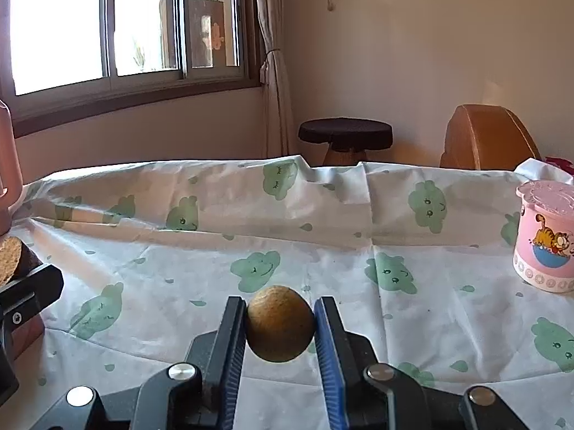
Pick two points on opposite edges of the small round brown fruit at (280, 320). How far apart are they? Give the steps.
Actual size ≈ 2.7 cm
Edges: (279, 362), (282, 285)
Apparent size = √((282 - 279)² + (362 - 285)²) = 77 px
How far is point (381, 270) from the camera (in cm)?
30.0
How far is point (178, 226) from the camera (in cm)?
39.8
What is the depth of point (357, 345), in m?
0.09
